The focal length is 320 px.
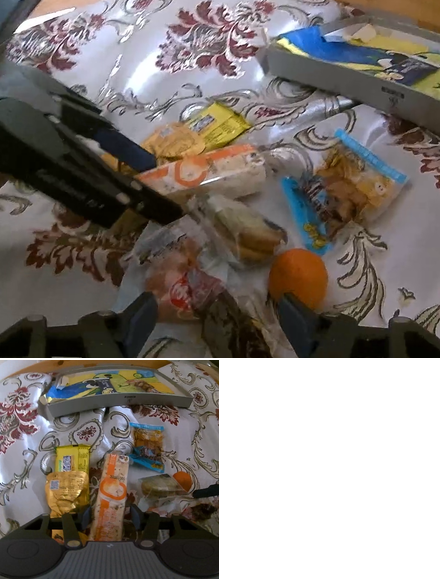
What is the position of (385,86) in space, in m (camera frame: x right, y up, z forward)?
(0.148, 0.088, 0.255)

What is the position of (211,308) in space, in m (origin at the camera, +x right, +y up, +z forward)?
(-0.004, -0.066, 0.153)

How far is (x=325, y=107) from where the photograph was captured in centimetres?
29.8

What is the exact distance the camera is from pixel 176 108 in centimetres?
35.0

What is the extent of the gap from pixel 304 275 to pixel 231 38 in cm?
35.6

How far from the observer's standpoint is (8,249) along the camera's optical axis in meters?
0.197

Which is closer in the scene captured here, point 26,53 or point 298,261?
point 298,261

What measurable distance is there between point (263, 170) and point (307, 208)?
45 millimetres

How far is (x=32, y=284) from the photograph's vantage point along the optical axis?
6.87 inches

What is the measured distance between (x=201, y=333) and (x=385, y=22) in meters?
0.526

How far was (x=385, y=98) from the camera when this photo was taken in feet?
0.860

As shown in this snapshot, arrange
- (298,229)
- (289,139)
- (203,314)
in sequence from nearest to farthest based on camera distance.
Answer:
(203,314) → (298,229) → (289,139)

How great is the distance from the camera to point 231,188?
242mm

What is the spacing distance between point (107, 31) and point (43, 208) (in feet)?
1.130

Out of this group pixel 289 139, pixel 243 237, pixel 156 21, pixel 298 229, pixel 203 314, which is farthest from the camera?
pixel 156 21

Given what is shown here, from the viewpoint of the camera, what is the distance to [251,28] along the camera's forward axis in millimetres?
412

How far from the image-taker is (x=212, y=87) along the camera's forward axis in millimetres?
382

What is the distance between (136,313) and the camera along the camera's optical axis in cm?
9.8

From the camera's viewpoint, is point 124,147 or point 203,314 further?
point 124,147

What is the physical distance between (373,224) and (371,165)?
0.162ft

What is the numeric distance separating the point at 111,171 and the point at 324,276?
129 mm

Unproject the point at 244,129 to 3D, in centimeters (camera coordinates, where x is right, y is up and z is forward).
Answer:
(2.2, 4.6, 29.5)
